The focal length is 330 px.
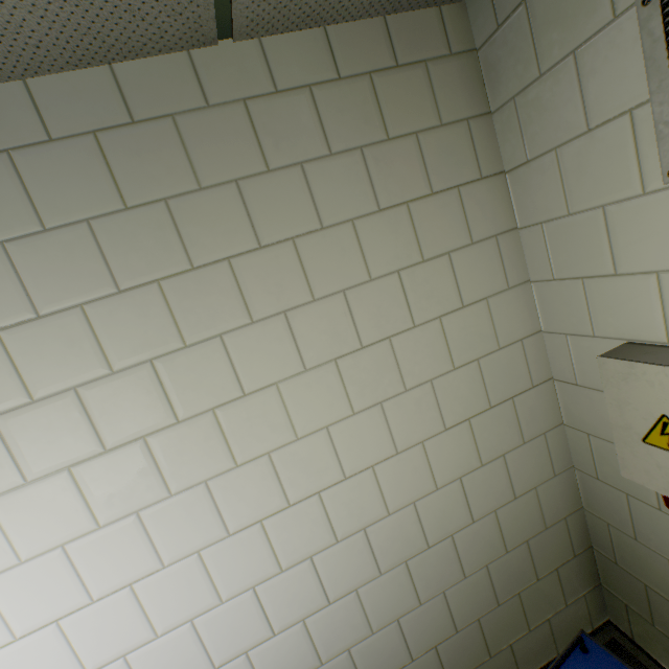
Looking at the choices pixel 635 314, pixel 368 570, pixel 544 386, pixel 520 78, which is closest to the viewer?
pixel 635 314

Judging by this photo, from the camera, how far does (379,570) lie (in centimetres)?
149

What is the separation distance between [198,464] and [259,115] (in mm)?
1300

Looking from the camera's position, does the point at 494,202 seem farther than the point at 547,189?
Yes

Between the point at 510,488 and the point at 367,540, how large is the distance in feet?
2.48

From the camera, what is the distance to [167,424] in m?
1.21

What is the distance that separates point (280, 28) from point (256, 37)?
0.29 ft

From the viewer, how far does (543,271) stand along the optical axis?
4.85ft

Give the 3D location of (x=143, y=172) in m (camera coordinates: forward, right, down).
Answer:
(1.13, -0.64, -0.54)

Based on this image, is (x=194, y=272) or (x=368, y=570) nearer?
(x=194, y=272)

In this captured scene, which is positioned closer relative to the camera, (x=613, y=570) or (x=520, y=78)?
(x=520, y=78)

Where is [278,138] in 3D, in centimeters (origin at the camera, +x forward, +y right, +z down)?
(123, -21, -72)

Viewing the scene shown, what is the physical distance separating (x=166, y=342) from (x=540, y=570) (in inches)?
83.8

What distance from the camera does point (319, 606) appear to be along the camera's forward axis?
1434 millimetres

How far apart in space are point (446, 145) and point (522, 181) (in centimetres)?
35

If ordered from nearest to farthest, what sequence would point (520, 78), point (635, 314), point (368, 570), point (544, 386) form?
point (635, 314)
point (520, 78)
point (368, 570)
point (544, 386)

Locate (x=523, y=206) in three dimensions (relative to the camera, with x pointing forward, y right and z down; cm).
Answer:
(145, 82, -56)

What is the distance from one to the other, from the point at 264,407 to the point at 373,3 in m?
1.53

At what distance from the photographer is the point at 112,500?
1.19 metres

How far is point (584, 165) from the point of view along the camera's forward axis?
45.9 inches

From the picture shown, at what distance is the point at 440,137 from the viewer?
54.6 inches

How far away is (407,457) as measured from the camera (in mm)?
1479

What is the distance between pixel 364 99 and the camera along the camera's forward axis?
1294 millimetres
